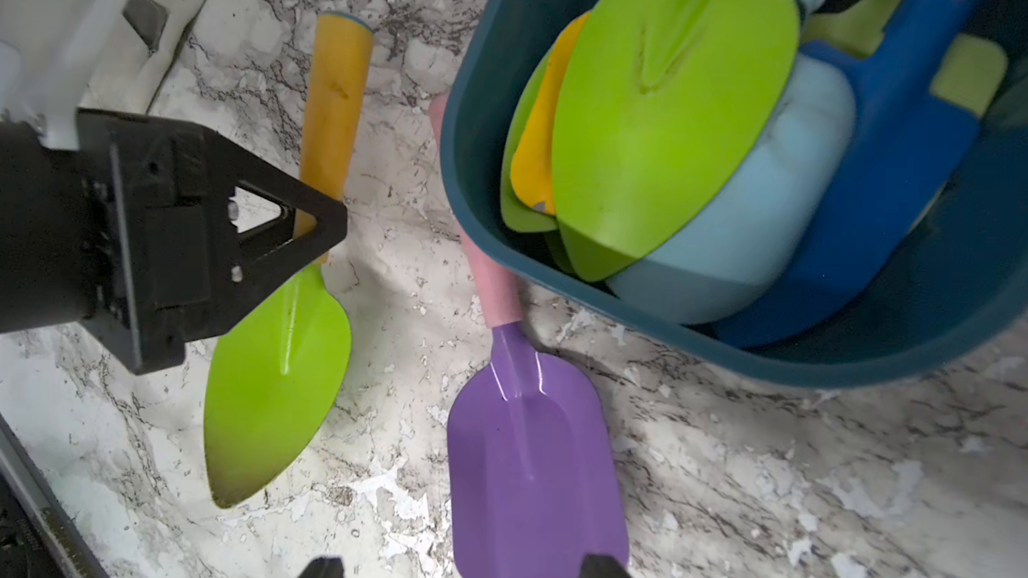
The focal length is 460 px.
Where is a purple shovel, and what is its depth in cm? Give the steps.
Position in the image: (535, 490)
Edge pixels: (450, 411), (599, 401)
Apparent size = sqrt((599 - 450)^2 + (411 - 401)^2) = 149 px
True size: about 6.5 cm
Distance from the camera = focal length * true size / apparent size = 460 * 6.5 / 149 = 20.1 cm
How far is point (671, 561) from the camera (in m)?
0.182
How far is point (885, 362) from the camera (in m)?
0.111
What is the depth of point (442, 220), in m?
0.238
